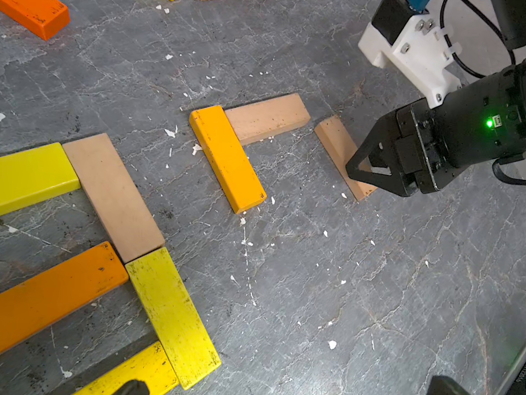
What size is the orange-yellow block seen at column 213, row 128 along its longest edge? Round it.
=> 4 inches.
